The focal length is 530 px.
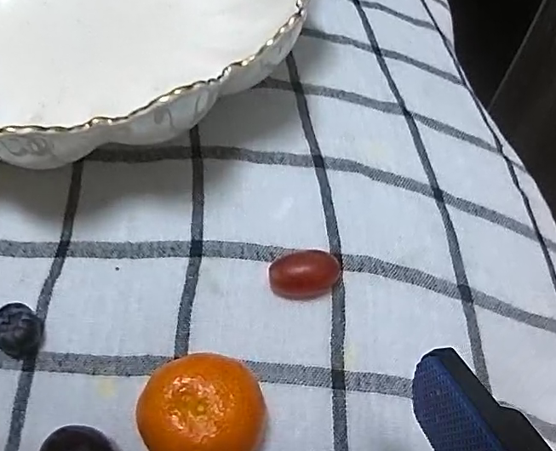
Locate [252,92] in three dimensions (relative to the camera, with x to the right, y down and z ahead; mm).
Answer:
(-13, -72, 278)

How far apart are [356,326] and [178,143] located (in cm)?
12.4

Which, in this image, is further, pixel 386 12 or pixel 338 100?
pixel 386 12

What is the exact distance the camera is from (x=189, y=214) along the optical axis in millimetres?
236

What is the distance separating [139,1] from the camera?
0.30 m

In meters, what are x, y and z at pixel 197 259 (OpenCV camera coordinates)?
(-0.035, 0.015, 0.224)

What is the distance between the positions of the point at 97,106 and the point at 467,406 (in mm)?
228

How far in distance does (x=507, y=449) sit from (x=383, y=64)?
25.8 centimetres

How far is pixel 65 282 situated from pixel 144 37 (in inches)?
6.17

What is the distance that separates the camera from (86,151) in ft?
0.66

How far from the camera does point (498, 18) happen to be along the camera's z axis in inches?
19.99

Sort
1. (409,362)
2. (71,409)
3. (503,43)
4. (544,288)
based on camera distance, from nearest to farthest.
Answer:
(71,409) < (409,362) < (544,288) < (503,43)

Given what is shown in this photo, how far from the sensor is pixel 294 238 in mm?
234

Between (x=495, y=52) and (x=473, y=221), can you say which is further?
(x=495, y=52)

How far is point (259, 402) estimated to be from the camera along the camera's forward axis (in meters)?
0.17

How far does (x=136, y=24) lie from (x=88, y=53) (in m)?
0.04

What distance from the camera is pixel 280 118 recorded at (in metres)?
0.27

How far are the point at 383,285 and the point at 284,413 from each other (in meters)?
0.07

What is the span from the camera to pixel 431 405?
108 millimetres

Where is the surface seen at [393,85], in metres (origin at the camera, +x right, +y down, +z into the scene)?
(0.068, -0.079, 0.289)

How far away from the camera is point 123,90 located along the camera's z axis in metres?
0.26

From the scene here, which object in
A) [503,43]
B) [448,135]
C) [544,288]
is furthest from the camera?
[503,43]

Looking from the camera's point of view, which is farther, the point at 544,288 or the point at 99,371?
the point at 544,288
